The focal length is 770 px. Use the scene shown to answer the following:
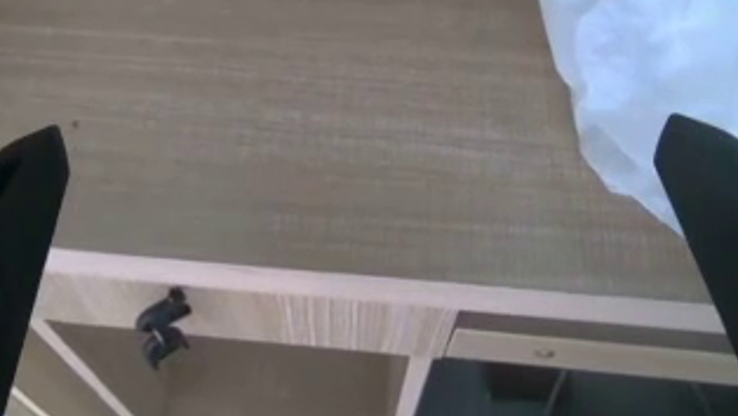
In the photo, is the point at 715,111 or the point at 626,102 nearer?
the point at 715,111

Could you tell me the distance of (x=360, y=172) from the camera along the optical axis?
0.38 metres

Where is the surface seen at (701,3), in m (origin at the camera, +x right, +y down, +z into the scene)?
(0.127, -0.079, 0.306)

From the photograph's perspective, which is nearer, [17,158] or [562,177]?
[17,158]

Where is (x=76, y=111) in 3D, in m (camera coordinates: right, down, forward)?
(-0.154, -0.050, 0.388)

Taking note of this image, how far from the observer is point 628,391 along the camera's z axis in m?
1.09

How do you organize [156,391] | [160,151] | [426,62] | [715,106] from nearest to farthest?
1. [715,106]
2. [160,151]
3. [426,62]
4. [156,391]

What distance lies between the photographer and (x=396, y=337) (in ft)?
1.54

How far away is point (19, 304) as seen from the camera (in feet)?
0.34

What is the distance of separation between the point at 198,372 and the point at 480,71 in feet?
2.12

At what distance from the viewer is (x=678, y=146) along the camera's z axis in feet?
0.41

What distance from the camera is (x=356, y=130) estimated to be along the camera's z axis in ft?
1.28

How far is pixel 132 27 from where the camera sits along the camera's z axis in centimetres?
41.9

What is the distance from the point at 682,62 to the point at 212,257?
8.54 inches

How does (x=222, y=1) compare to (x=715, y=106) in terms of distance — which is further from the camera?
(x=222, y=1)

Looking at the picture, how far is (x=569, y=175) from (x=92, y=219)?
0.765ft

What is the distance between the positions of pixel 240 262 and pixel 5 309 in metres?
0.25

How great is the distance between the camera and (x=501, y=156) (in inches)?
15.30

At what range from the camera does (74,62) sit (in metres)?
0.40

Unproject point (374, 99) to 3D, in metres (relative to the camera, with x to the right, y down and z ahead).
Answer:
(0.003, -0.056, 0.402)

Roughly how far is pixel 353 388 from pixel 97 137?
62.6 centimetres

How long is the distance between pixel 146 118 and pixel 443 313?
193 millimetres

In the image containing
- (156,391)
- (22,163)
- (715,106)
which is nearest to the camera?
(22,163)
